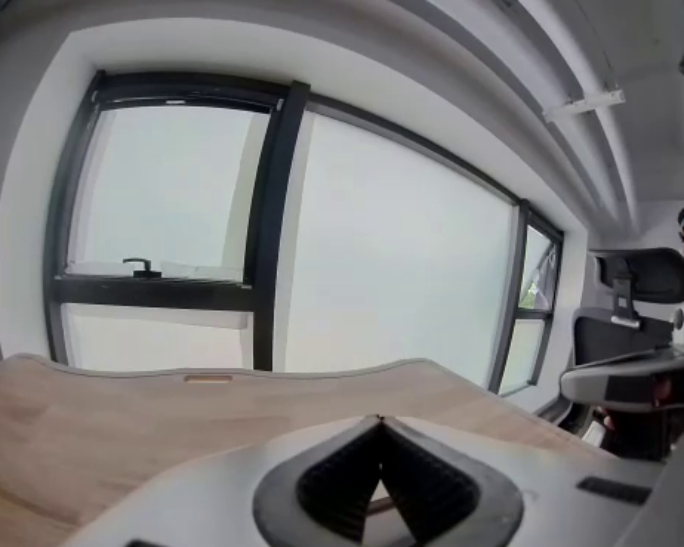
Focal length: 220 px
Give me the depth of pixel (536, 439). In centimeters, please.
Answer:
approx. 26 centimeters
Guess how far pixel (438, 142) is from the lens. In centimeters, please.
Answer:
approx. 109 centimeters
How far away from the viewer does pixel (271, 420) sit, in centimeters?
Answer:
approx. 35 centimeters
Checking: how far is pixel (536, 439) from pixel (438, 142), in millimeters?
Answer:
approx. 1346 millimeters
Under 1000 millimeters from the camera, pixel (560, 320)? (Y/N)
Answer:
N
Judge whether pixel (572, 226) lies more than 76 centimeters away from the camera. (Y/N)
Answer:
Y
